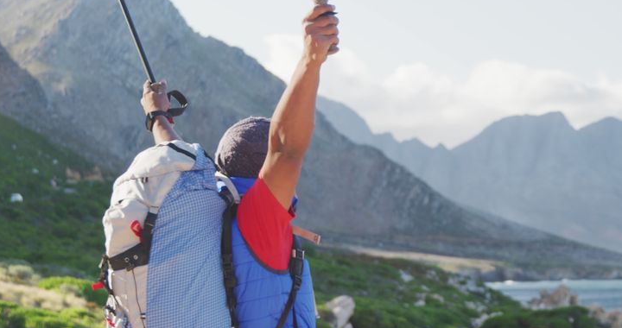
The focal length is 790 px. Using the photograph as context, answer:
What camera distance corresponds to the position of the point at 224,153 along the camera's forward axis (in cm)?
417

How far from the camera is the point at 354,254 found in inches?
2502

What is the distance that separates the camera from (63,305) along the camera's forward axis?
64.2 ft

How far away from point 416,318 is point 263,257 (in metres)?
25.3

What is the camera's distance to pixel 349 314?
73.8 ft

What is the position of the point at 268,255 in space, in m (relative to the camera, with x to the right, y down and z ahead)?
(-0.20, 0.43, 3.66)

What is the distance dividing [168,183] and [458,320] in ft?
98.4

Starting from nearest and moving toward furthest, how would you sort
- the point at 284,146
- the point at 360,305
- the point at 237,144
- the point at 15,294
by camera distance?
1. the point at 284,146
2. the point at 237,144
3. the point at 15,294
4. the point at 360,305

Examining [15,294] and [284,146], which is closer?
[284,146]

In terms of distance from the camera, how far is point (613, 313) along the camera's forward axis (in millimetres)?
34082

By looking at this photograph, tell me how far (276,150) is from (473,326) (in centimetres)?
3073

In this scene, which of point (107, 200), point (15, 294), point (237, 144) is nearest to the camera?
point (237, 144)

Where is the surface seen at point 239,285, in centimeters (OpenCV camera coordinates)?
(-34, 57, 372)

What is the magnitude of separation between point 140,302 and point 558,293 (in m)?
45.9

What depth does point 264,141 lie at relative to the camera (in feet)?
13.4

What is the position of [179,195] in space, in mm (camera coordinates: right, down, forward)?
(-615, 148, 3693)

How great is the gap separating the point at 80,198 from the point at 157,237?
49187mm

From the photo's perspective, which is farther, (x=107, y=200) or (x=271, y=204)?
(x=107, y=200)

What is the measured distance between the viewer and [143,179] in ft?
12.3

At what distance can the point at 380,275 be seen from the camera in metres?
45.7

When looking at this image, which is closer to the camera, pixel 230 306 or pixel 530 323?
pixel 230 306

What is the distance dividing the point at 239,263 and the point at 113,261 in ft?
1.92

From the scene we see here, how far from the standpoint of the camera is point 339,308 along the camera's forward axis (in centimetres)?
2240
